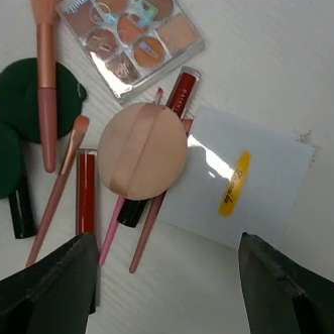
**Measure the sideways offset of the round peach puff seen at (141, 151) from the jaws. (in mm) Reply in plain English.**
15 mm to the left, roughly.

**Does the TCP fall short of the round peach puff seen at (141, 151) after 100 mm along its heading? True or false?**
false

